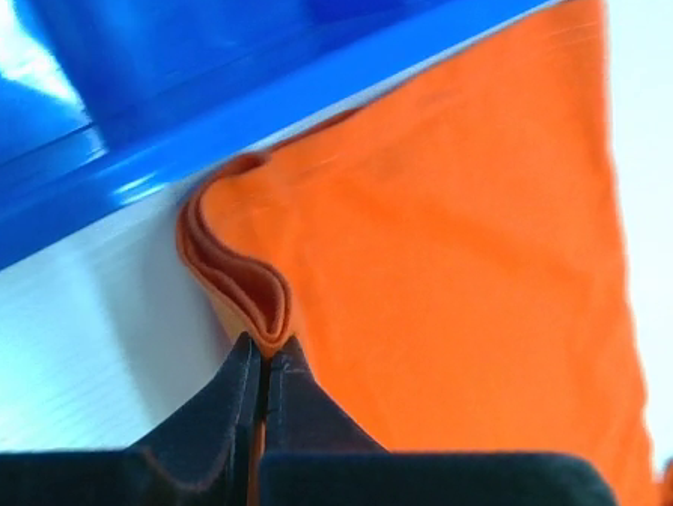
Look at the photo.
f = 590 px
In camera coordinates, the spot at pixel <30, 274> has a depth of 187 mm.
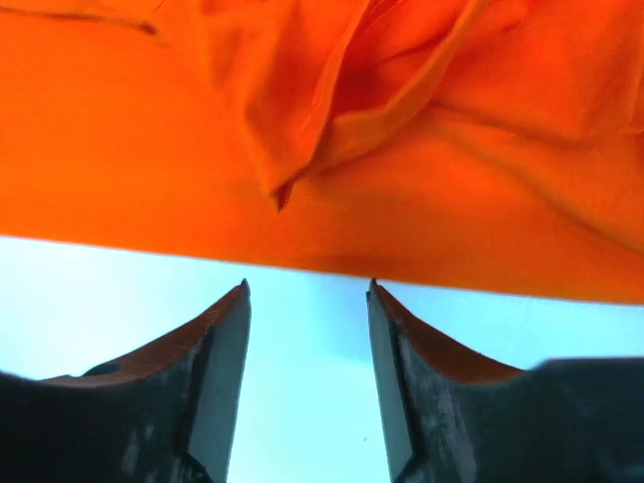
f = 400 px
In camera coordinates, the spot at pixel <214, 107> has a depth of 175 mm.
